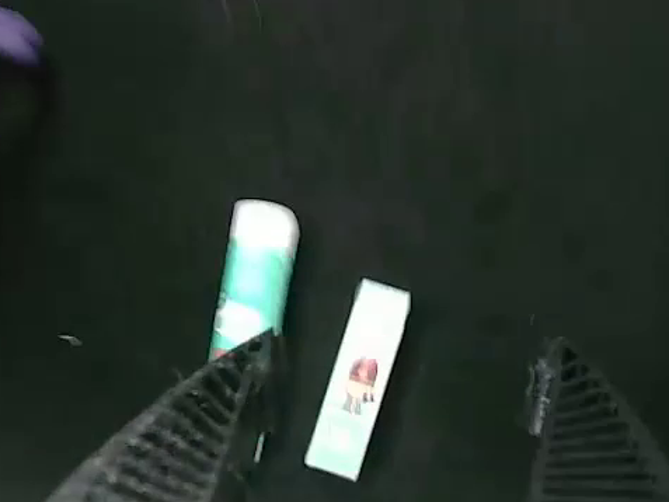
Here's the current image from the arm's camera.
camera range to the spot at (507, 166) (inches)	9.0
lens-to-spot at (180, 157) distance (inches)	9.2
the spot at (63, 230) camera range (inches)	9.1
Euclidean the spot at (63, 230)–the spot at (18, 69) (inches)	2.7
